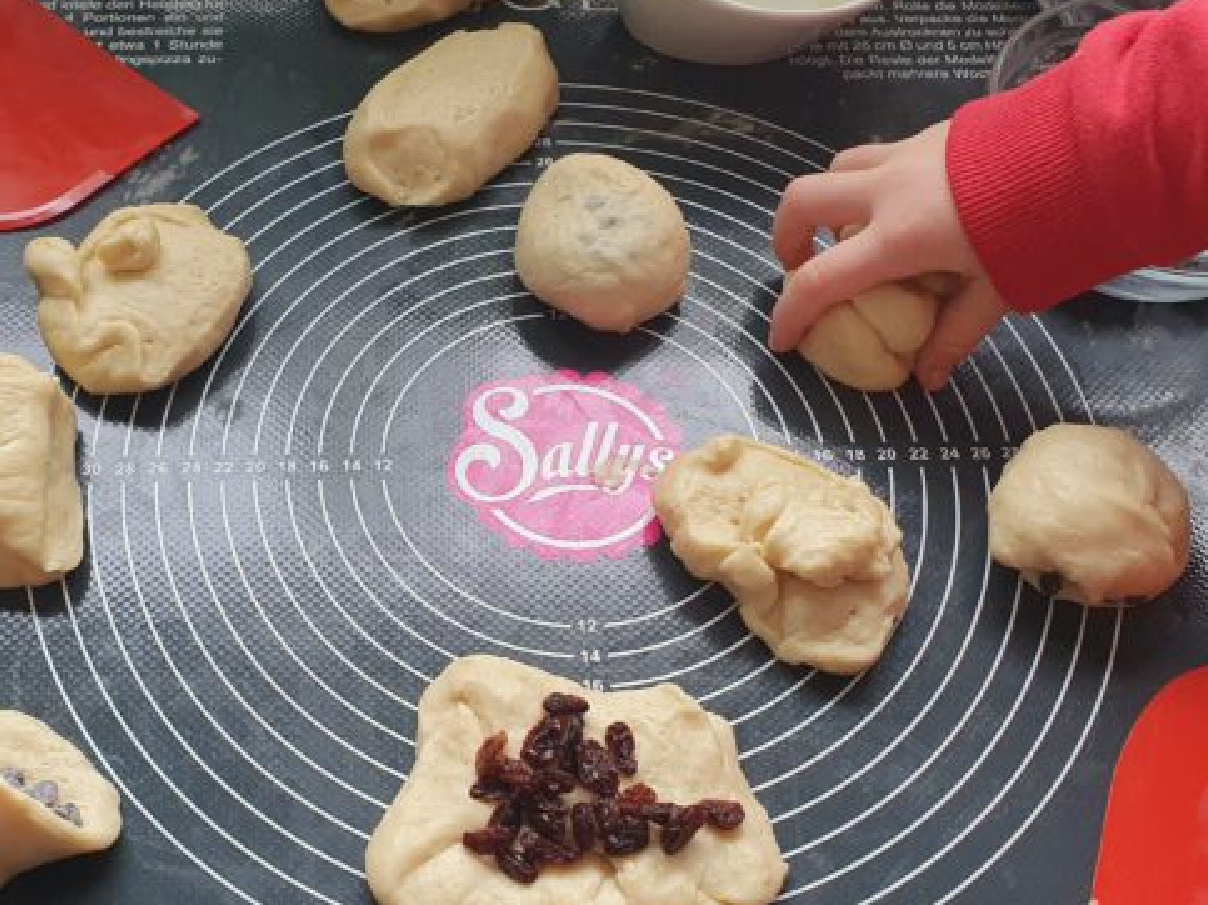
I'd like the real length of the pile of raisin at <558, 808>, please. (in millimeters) Approx. 77 millimeters.
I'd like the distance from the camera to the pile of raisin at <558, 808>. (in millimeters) Approx. 537 millimeters.
